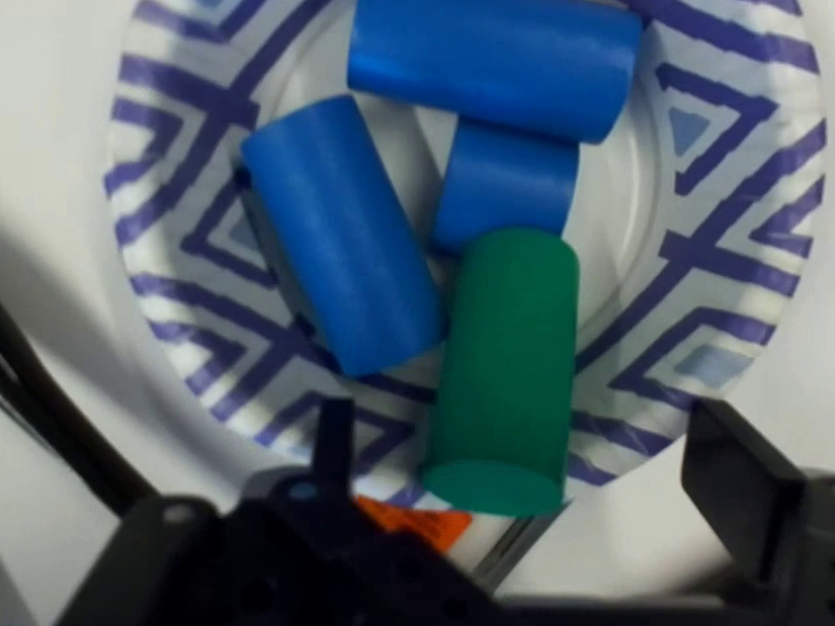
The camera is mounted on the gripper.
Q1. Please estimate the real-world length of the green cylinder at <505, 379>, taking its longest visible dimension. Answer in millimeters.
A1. 63 millimeters.

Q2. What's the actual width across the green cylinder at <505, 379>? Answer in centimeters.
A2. 2.8 centimeters.

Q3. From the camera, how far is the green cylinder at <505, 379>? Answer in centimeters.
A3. 15.3 centimeters.

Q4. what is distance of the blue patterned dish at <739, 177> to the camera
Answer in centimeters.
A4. 16.4 centimeters.

